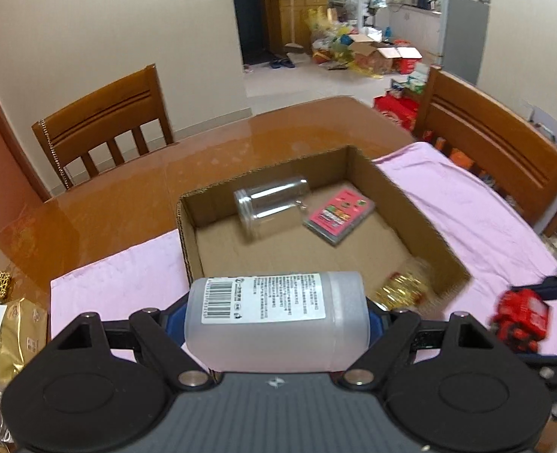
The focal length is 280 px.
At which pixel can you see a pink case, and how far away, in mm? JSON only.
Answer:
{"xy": [340, 214], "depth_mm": 356}

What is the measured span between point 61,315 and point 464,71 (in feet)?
8.08

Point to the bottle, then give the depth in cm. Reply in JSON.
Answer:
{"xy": [276, 320], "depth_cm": 10.0}

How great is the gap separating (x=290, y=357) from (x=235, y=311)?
27mm

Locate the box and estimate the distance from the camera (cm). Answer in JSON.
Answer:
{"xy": [398, 208], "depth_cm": 32.3}

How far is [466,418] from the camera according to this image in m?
0.04

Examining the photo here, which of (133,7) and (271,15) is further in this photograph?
(271,15)

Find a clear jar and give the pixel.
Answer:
(274, 209)

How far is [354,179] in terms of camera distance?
0.40 metres

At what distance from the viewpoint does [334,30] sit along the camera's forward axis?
2964 millimetres

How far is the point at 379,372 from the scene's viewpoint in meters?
0.06

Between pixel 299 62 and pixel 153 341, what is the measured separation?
3677mm

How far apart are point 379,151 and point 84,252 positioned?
543mm

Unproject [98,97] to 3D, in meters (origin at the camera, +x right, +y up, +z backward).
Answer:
(-0.484, 0.347, -0.585)

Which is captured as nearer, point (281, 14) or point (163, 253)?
point (163, 253)

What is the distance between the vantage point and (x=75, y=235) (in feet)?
1.32

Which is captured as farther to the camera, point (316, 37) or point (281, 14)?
point (316, 37)

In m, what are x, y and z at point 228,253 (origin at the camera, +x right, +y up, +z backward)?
(-0.061, -0.033, -0.344)

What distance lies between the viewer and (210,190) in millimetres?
344

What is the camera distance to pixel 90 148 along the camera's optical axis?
0.64 meters

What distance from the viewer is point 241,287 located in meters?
0.11
